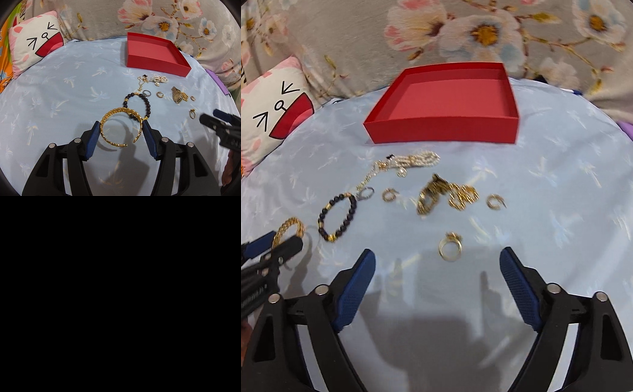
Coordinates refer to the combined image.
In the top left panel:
What's the range from the camera to the red box near 155,53?
Answer:
36 cm
Is the distance from the camera to the pale blue cloth near 60,90 smaller than the distance from the camera to point 181,62?
Answer:
Yep
Estimate how far from the lens the gold watch near 177,95 is.
Answer:
20 cm
i need the depth for point 44,69
Answer:
26 cm
